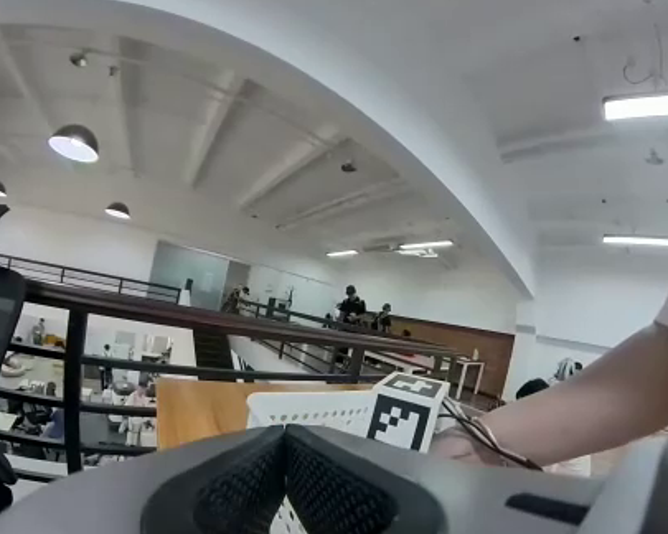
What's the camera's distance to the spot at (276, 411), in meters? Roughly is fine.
The spot at (276, 411) sits about 0.24 meters away.
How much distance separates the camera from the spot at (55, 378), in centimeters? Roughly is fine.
That's 262 centimeters.
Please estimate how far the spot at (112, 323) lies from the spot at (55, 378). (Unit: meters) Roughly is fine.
~1.84 meters
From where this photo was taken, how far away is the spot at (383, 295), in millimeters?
Roughly 6002 millimeters from the viewpoint.
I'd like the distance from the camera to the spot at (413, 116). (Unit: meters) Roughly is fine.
1.67 meters from the camera.
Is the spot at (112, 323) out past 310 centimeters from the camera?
Yes
